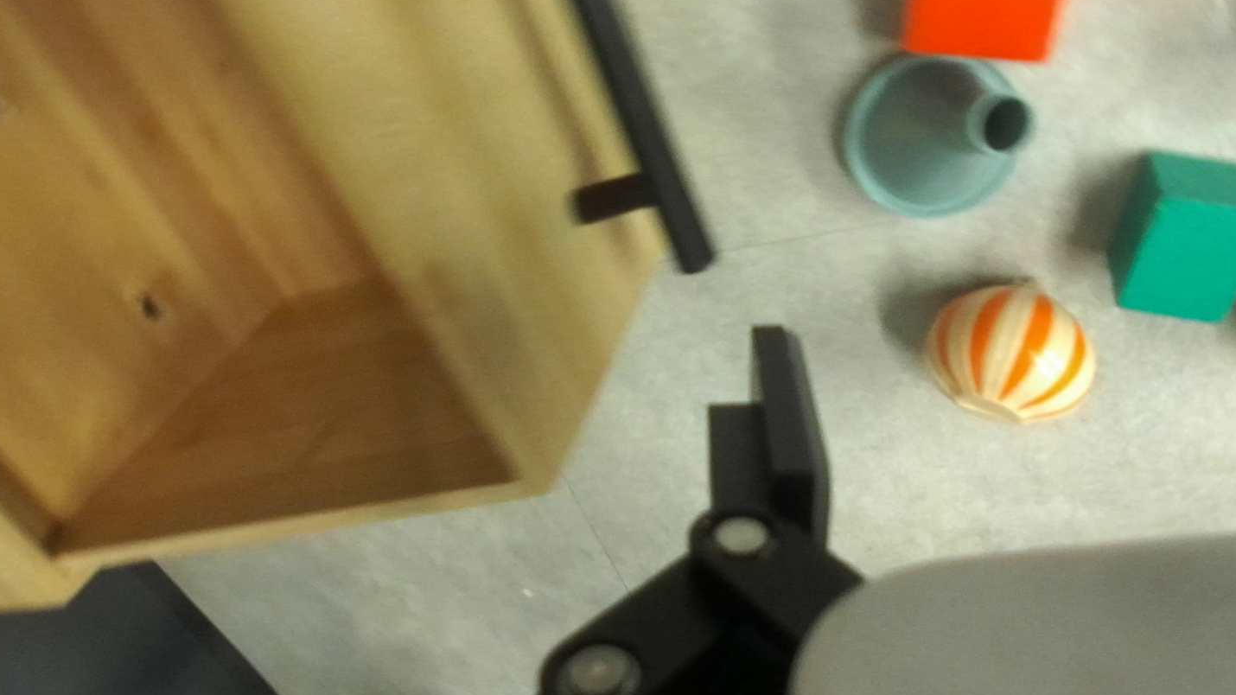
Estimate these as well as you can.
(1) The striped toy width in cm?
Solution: I'd put it at 5.1 centimetres.
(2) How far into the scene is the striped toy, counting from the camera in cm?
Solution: I'd estimate 29.0 centimetres.
